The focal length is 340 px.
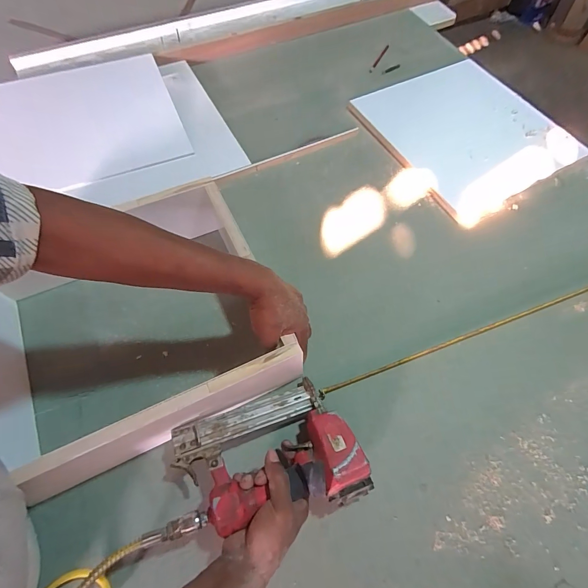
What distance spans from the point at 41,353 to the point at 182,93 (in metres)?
0.682

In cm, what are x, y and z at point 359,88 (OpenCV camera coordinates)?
(17.1, -51.8, 90.0)

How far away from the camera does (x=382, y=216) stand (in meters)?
0.694

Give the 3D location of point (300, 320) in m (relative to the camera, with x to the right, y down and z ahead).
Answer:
(0.010, 0.036, 0.453)

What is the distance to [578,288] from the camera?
0.614m

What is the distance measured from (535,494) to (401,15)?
1.328 metres

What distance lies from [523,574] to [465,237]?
549mm

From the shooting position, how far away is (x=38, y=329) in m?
0.592

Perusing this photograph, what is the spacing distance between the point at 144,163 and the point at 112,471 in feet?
1.936

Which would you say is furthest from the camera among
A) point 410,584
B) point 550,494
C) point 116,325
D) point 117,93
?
point 117,93

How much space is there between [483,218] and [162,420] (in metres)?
0.691

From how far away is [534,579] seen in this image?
39.9cm

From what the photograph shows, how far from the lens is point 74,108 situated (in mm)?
859

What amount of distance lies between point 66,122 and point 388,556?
3.459ft

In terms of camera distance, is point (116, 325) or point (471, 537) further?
point (116, 325)

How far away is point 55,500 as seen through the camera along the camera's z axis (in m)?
0.461

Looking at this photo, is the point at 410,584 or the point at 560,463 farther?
the point at 560,463

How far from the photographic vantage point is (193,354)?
558mm

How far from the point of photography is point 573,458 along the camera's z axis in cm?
46.9

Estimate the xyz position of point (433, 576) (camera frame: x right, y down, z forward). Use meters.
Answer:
(0.176, 0.355, 0.402)

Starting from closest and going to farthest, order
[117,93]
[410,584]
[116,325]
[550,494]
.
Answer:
[410,584], [550,494], [116,325], [117,93]

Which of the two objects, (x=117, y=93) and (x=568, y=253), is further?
(x=117, y=93)

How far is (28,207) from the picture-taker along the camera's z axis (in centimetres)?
30.4
